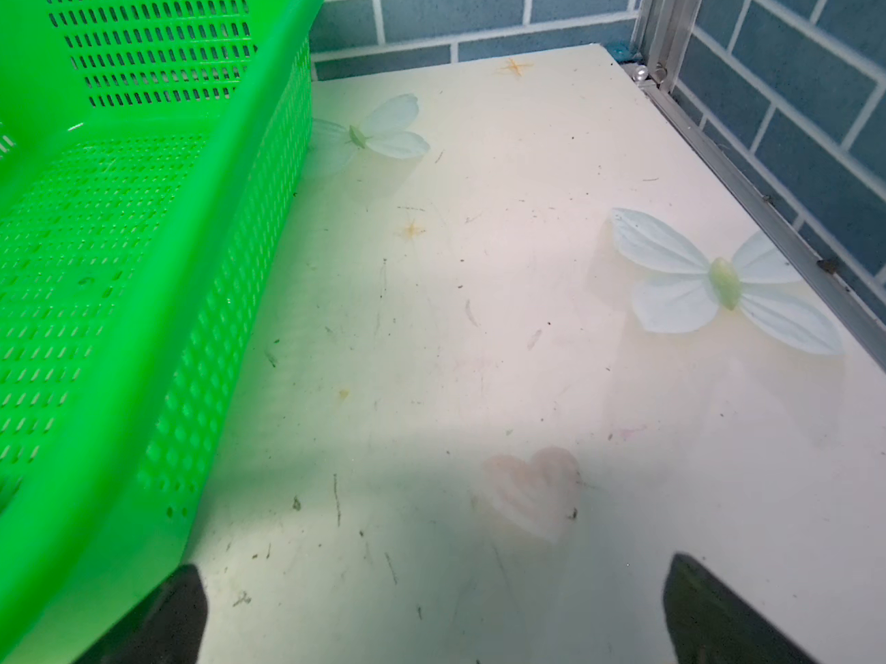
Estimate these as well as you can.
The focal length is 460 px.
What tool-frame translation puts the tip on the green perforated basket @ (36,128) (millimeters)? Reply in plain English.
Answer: That's 268 mm left, 53 mm up and 284 mm forward.
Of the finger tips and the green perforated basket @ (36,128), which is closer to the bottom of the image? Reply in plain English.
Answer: The finger tips are closer to the bottom edge than the green perforated basket @ (36,128).
